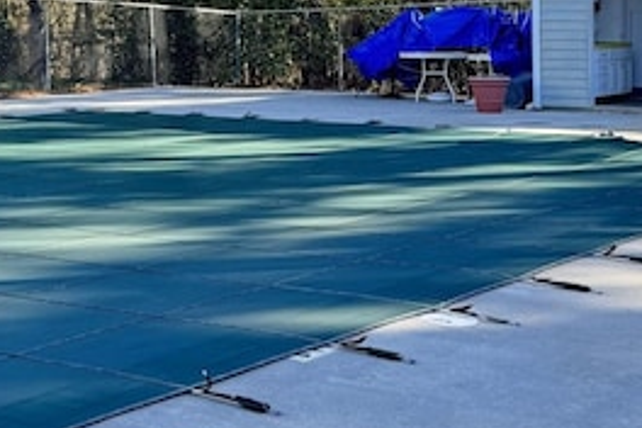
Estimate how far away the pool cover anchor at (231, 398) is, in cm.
452.7
